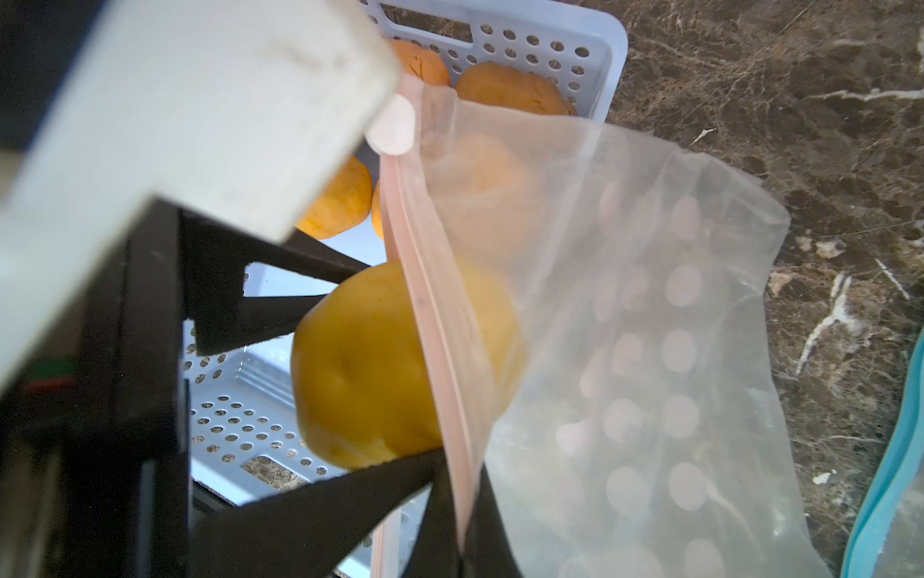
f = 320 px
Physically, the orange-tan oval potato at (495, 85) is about 6.7 cm in length.
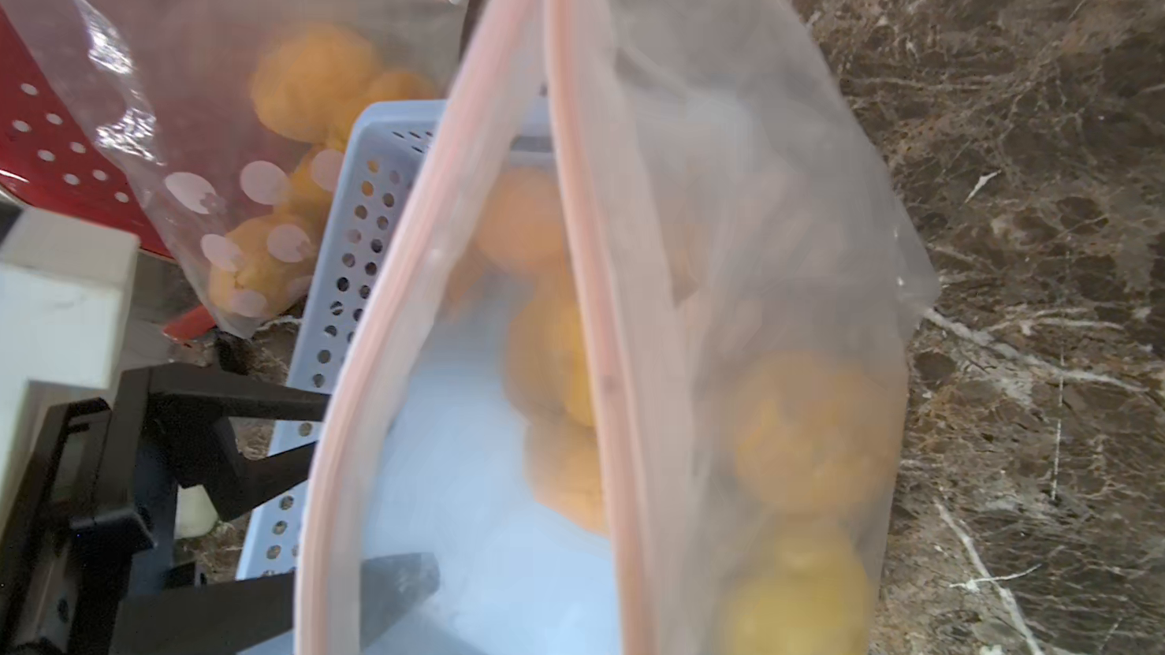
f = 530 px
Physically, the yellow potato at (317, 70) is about 8.2 cm in length.
